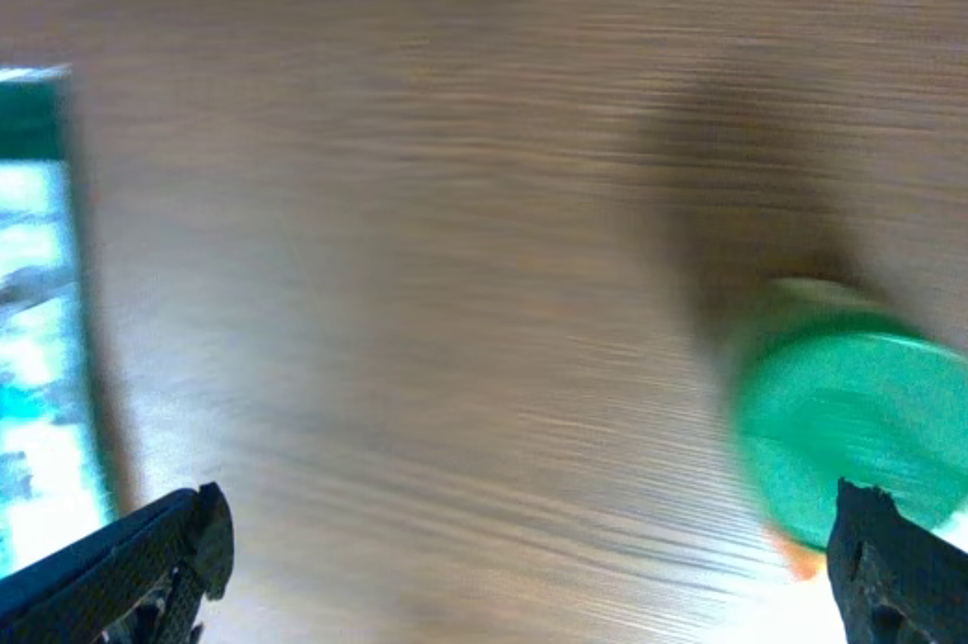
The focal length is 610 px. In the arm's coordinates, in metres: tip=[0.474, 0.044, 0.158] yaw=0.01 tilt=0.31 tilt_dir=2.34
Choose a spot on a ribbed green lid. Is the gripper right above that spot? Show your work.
Ribbed green lid: at (863, 405)
Going straight down, the gripper lands at: (600, 314)
Gap right in the picture ~ 0.075 m
Gap up in the picture ~ -0.002 m
Picture right, in the arm's axes = (cos(yaw), sin(yaw)) = (cos(0.01), sin(0.01)) = (1.000, 0.010)
Picture up, in the arm's axes = (-sin(yaw), cos(yaw)) = (-0.010, 1.000)
Move = gap right * picture right + gap up * picture up = 0.075 * (1.000, 0.010) + (-0.002) * (-0.010, 1.000) = (0.075, -0.001) m
Goal = tip + move = (0.474, 0.044) + (0.075, -0.001) = (0.549, 0.043) m
Length of the move = sqrt(0.075**2 + (-0.001)**2) = 0.075 m
Lined up (within 0.02 m)? 0.075 >= 0.02, so no
